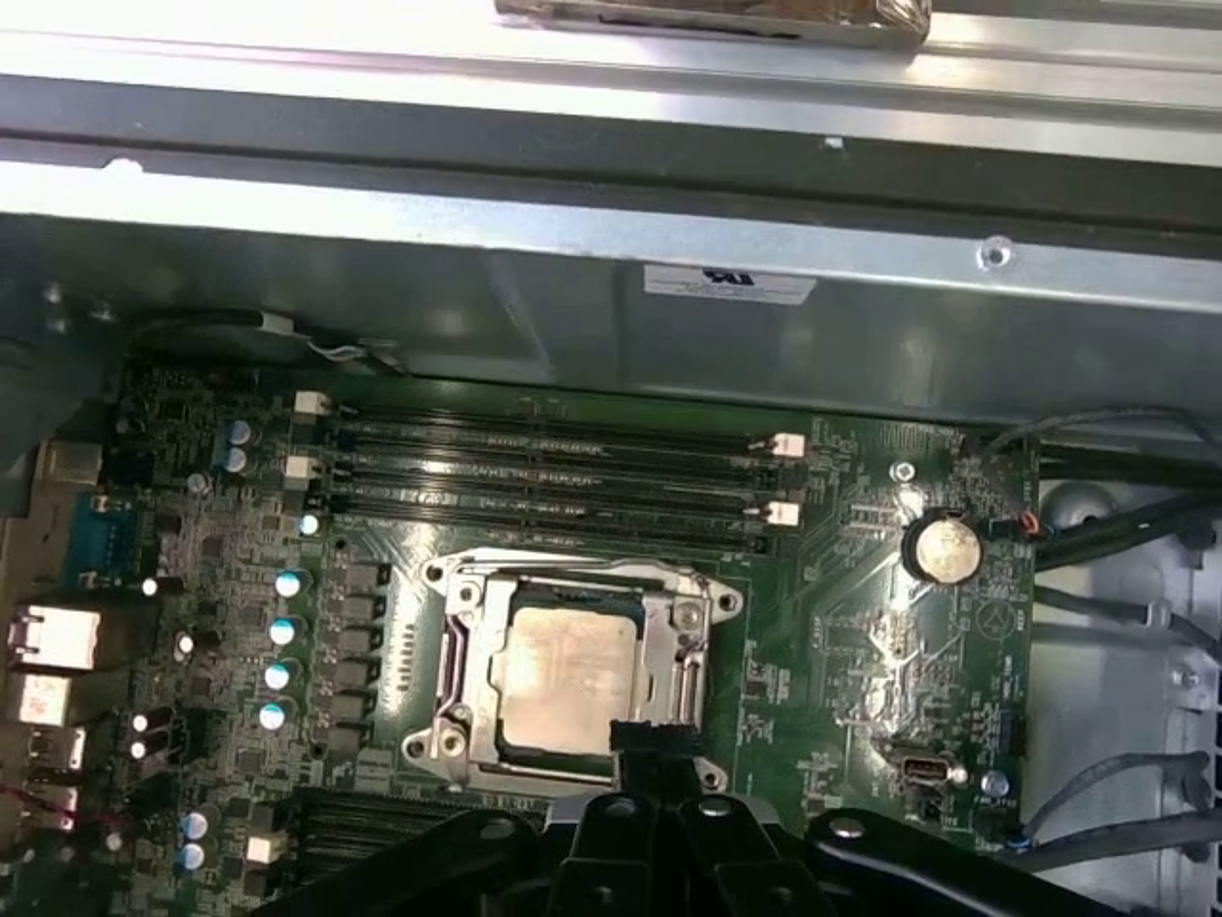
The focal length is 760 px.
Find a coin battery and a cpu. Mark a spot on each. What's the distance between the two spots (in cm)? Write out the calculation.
Coin battery: pixel (940, 553), depth ≈ 23.6 cm
Cpu: pixel (566, 673), depth ≈ 23.5 cm
Difference in the image plane ≈ 12.3 cm
Depth difference = 23.6 - 23.5 = 0.1 cm
Distance = √(difference in the image plane² + depth difference²) = √(12.3² + 0.1²) = 12.3 cm
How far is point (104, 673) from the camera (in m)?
0.232
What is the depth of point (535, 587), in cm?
24.1
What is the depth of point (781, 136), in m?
0.098
